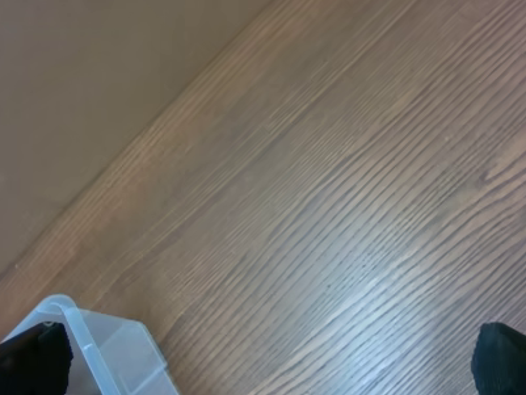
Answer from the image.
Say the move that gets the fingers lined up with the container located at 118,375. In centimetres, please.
13.7 cm to the left and 24.6 cm down
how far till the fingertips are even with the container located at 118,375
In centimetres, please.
21.2 cm
